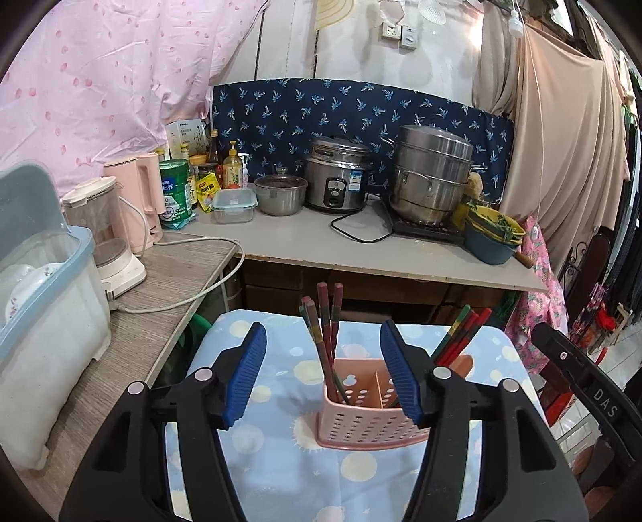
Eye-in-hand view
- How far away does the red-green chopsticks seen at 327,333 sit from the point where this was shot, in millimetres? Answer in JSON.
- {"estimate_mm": 212}
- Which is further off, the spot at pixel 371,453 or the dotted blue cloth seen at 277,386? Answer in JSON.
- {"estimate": "dotted blue cloth seen at 277,386"}
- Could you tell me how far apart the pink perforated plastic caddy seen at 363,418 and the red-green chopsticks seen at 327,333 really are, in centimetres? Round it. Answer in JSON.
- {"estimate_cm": 10}
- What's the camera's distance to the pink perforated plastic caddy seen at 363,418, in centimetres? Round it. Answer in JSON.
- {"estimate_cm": 21}
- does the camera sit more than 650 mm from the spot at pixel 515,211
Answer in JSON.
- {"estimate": true}
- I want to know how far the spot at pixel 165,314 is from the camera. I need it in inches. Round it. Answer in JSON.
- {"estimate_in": 15}
